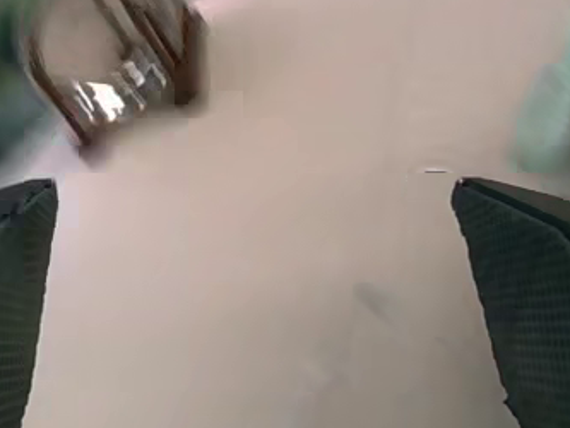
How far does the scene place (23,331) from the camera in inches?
3.00

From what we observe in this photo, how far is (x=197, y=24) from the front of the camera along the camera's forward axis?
63.4 cm

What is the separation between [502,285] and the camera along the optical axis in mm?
95

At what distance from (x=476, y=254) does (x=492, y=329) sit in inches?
0.45

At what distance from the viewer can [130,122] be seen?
1.931ft

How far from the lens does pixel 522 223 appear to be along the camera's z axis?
0.287 ft

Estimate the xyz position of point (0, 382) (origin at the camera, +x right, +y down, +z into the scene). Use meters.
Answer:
(-0.030, 0.018, 0.069)

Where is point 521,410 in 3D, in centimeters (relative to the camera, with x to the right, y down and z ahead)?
(2.8, 2.3, 8.8)

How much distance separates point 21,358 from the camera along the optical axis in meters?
0.075

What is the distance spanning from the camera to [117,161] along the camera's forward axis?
560mm

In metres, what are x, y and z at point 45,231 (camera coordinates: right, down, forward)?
(-0.034, 0.003, 0.092)

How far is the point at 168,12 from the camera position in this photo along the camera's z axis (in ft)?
1.823

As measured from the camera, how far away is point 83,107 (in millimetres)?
569
